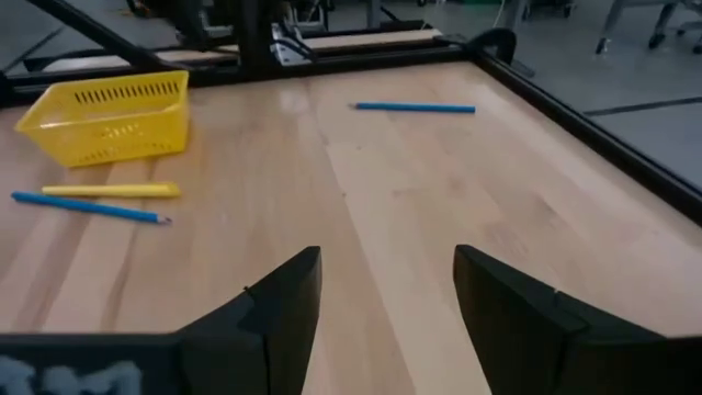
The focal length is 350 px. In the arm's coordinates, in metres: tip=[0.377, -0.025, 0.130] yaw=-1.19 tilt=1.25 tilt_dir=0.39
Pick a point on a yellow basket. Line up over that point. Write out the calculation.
Yellow basket: at (108, 120)
Going straight down, the gripper lands: below the image
Offset right in the image ≈ -0.261 m
Offset up in the image ≈ 0.247 m
Image right, in the arm's axes = (cos(yaw), sin(yaw)) = (cos(-1.19), sin(-1.19)) = (0.372, -0.928)
Image up, in the arm's axes = (-sin(yaw), cos(yaw)) = (0.928, 0.372)
Move = offset right * image right + offset up * image up = -0.261 * (0.372, -0.928) + 0.247 * (0.928, 0.372) = (0.132, 0.334) m
Target = tip + move = (0.377, -0.025) + (0.132, 0.334) = (0.509, 0.309) m
Length of the move = sqrt(0.132^2 + 0.334^2) = 0.359 m
Lined up already (within 0.02 m)? 0.359 >= 0.02, so no
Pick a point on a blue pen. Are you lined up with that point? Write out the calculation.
Blue pen: at (23, 196)
Going straight down, the gripper lands: below the image
Offset right in the image ≈ -0.335 m
Offset up in the image ≈ 0.188 m
Image right, in the arm's axes = (cos(yaw), sin(yaw)) = (cos(-1.19), sin(-1.19)) = (0.372, -0.928)
Image up, in the arm's axes = (-sin(yaw), cos(yaw)) = (0.928, 0.372)
Move = offset right * image right + offset up * image up = -0.335 * (0.372, -0.928) + 0.188 * (0.928, 0.372) = (0.050, 0.381) m
Target = tip + move = (0.377, -0.025) + (0.050, 0.381) = (0.427, 0.356) m
Length of the move = sqrt(0.050^2 + 0.381^2) = 0.384 m
Lined up (within 0.02 m)? 0.384 >= 0.02, so no
